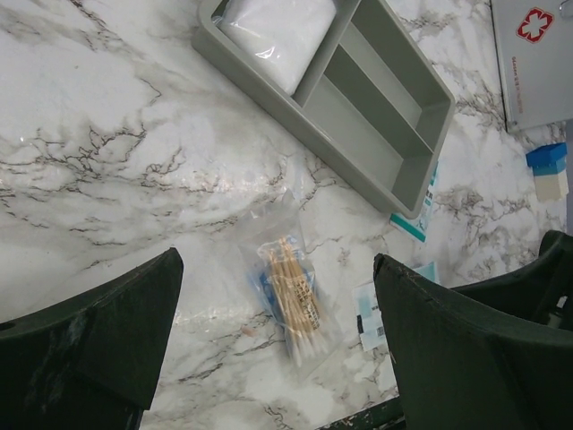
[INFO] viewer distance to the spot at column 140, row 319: 11.1 centimeters.
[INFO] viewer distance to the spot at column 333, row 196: 30.2 centimeters.
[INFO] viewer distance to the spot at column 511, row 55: 46.1 centimeters.
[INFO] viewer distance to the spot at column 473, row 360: 6.9 centimeters.
